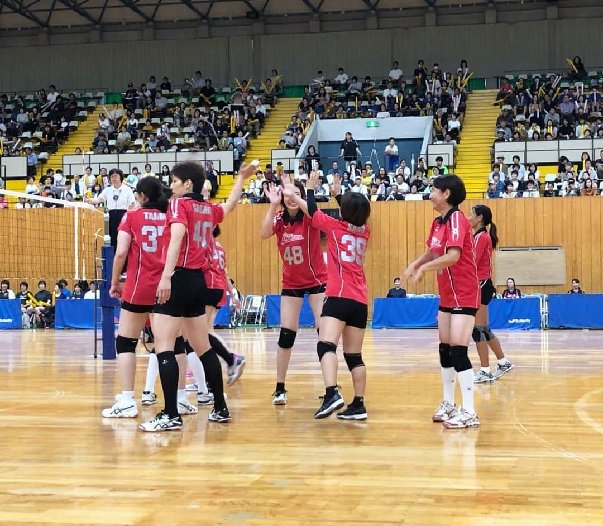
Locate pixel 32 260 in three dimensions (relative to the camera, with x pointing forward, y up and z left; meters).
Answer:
(25.02, 0.07, 7.91)

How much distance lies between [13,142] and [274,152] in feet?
35.6

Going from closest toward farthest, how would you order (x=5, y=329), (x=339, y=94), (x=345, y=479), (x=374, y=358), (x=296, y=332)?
(x=345, y=479) → (x=296, y=332) → (x=374, y=358) → (x=5, y=329) → (x=339, y=94)

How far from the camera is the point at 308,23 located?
118 ft

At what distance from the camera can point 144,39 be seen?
36906mm

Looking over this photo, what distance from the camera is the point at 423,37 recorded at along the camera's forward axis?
34688mm

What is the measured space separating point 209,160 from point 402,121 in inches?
268

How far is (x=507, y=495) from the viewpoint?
13.4 ft

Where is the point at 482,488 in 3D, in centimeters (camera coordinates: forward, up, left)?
(422, -112, -90)

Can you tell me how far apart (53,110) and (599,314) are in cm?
2280

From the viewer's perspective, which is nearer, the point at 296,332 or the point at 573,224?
the point at 296,332

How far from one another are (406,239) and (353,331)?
18.2 metres

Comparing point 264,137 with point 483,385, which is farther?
point 264,137

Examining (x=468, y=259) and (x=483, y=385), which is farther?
(x=483, y=385)

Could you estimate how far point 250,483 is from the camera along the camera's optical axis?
4.34 meters

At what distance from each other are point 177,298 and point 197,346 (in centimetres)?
46

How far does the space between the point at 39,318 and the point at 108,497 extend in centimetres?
1973

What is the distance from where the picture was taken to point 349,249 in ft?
21.4

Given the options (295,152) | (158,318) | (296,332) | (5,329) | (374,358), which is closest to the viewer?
(158,318)

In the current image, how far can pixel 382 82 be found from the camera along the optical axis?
1284 inches

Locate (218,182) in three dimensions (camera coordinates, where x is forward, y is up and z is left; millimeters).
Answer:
(26547, 2514, 2602)

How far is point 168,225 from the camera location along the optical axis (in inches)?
236

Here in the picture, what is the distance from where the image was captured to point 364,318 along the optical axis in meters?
6.64
